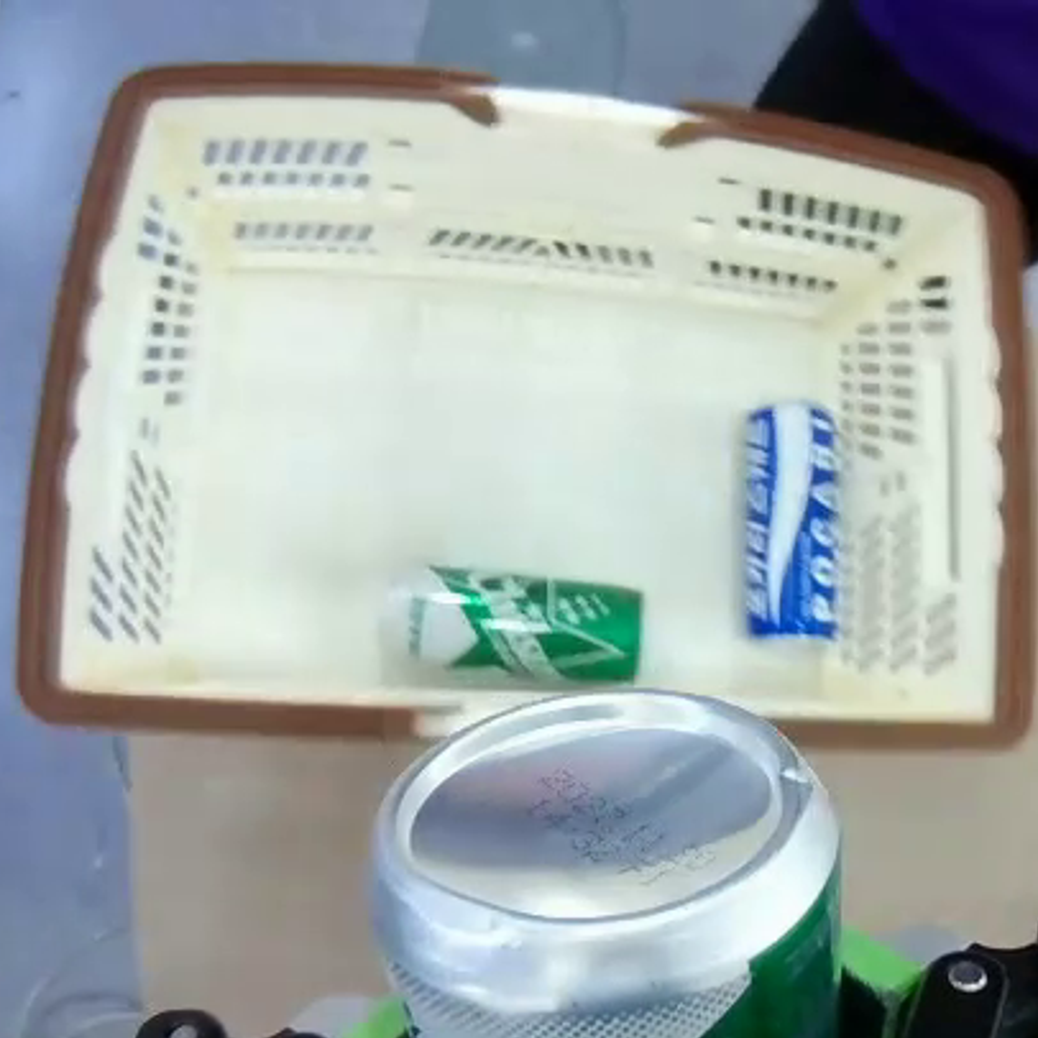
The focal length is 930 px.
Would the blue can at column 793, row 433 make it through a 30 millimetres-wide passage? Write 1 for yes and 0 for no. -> 0
